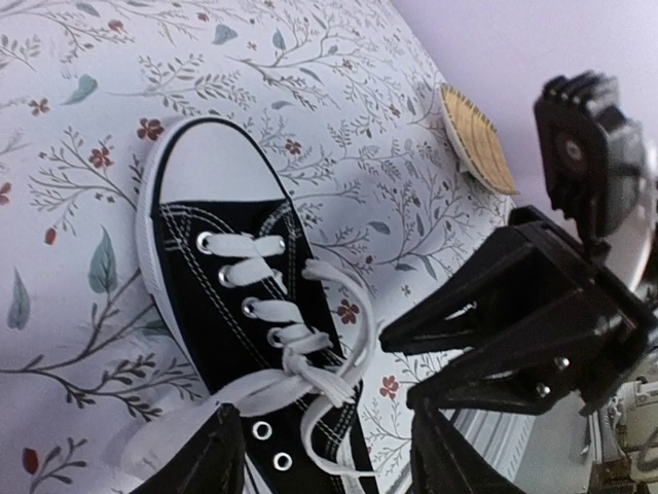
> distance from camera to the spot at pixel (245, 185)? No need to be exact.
16 cm
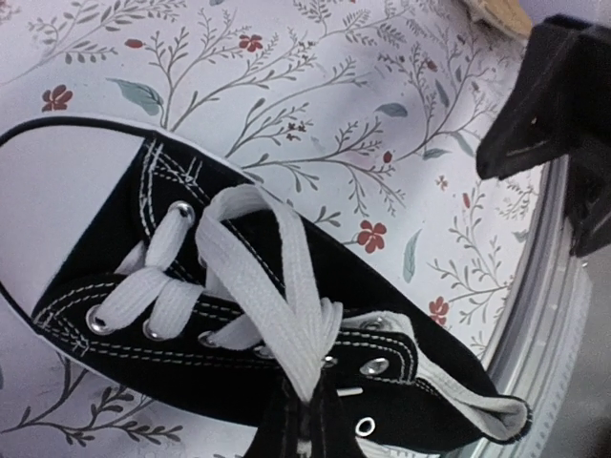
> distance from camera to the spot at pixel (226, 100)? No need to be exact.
15 cm
